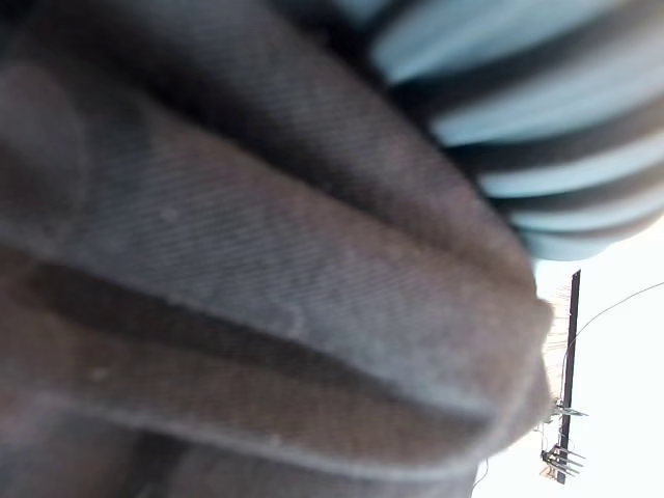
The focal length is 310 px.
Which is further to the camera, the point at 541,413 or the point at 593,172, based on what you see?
the point at 541,413

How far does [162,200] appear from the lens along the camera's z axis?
0.049 metres

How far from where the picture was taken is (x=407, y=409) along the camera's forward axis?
6.5 centimetres

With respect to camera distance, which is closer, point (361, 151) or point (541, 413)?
point (361, 151)

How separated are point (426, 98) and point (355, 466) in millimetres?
68

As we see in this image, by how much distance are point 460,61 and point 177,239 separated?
0.168 ft

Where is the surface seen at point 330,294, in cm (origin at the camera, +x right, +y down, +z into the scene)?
(-0.2, 0.6, 5.4)

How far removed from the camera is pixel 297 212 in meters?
0.051

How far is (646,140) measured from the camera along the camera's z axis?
0.047 metres

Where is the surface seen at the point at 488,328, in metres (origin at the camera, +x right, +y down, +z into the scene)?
(0.028, 0.013, 0.061)

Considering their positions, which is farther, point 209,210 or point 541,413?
point 541,413

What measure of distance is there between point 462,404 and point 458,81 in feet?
0.198

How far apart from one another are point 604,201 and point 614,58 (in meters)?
0.026

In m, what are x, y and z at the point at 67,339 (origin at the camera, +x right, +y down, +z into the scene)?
(-0.044, 0.013, 0.050)

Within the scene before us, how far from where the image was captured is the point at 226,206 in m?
0.049

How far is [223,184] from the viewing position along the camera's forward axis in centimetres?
4.9

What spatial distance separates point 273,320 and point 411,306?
0.081 feet

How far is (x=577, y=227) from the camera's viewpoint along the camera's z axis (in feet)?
0.202

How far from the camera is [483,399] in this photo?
64 mm

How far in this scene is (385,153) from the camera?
0.054 metres

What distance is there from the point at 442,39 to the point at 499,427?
0.073 metres
